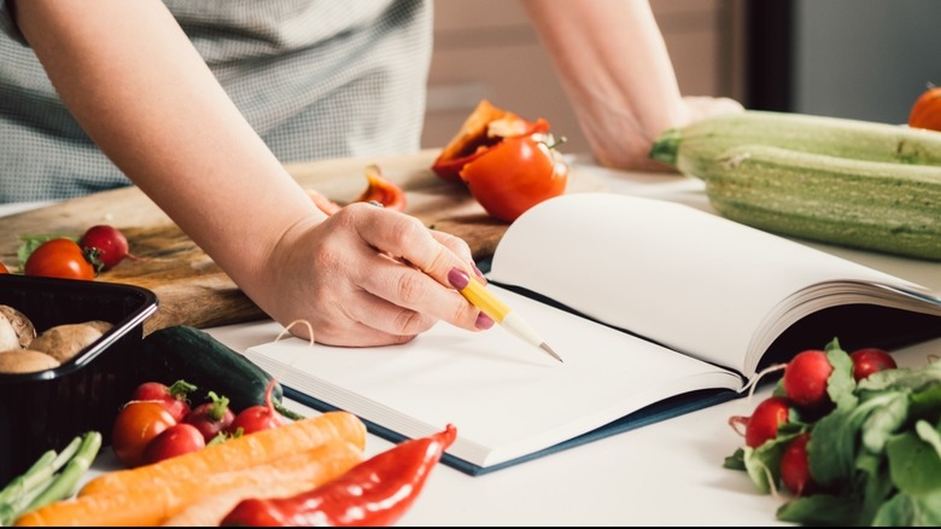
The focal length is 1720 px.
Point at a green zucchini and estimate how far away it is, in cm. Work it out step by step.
Position in the image: (206, 367)
Opposite edges: (144, 343), (298, 416)
Size in pixels = √((298 − 144)² + (416 − 343)²) = 170 px
Real size ≈ 8.5 cm
Depth = focal length × real size / size in pixels = 1720 × 8.5 / 170 = 86.0 cm
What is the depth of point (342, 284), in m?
0.936
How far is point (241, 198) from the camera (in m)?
0.975
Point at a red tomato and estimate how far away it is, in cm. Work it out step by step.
Position in the image: (515, 176)
Opposite edges: (468, 187), (567, 166)
Size in pixels = √((567 − 468)² + (187 − 166)²) = 101 px
Real size ≈ 7.2 cm
Depth = focal length × real size / size in pixels = 1720 × 7.2 / 101 = 122.6 cm
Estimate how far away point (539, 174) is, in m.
1.219
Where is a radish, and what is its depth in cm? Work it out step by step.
Position in the image: (258, 416)
Opposite edges: (228, 432), (274, 407)
Size in pixels = √((274 − 228)² + (432 − 407)²) = 52 px
Real size ≈ 2.5 cm
Depth = focal length × real size / size in pixels = 1720 × 2.5 / 52 = 82.7 cm
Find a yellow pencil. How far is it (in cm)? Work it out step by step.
Position in the image: (503, 315)
Opposite edges: (465, 286), (561, 360)
Size in pixels = √((561 − 465)² + (360 − 286)²) = 121 px
Real size ≈ 6.4 cm
Depth = focal length × real size / size in pixels = 1720 × 6.4 / 121 = 91.0 cm
